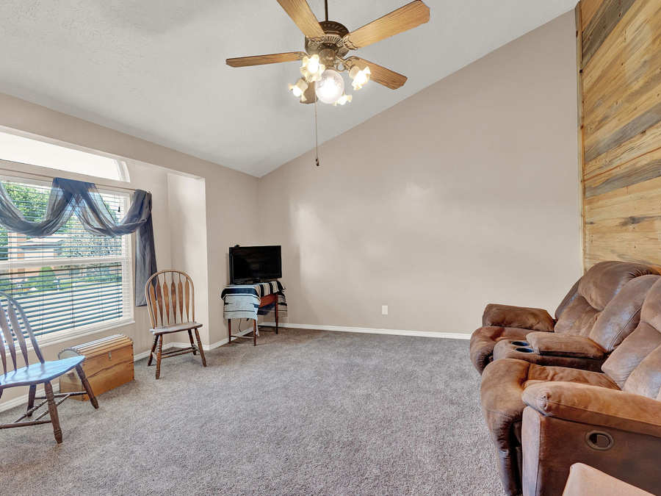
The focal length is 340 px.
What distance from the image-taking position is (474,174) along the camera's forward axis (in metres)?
4.11

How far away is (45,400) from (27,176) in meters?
1.84

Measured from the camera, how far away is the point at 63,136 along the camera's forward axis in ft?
8.39

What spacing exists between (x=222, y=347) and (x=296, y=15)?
11.8 ft

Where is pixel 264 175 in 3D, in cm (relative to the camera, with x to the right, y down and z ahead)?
(-98, -106, 504)

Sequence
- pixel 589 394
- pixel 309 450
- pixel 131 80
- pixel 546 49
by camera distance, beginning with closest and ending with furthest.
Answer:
1. pixel 589 394
2. pixel 309 450
3. pixel 131 80
4. pixel 546 49

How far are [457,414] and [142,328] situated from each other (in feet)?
11.1

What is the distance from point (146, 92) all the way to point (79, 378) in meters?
2.26

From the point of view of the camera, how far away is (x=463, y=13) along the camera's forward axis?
3.09 meters

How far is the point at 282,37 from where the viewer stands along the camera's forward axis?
8.34 ft

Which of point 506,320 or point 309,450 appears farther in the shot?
point 506,320

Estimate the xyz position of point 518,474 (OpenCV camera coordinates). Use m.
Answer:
(0.81, 0.98, 1.49)

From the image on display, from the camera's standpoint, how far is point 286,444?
2056mm

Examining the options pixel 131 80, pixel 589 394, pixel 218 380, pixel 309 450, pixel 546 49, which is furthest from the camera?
pixel 546 49

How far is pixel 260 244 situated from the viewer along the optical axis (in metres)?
5.08

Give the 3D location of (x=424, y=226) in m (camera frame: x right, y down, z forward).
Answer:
(1.18, -0.27, 4.31)

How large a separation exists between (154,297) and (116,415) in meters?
1.32

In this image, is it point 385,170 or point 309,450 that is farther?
point 385,170

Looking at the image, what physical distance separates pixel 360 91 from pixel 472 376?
3.07 m

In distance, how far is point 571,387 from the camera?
121 centimetres

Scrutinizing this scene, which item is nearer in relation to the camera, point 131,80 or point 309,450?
point 309,450

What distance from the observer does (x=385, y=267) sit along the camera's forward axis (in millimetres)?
4492

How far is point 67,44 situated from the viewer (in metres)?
2.00
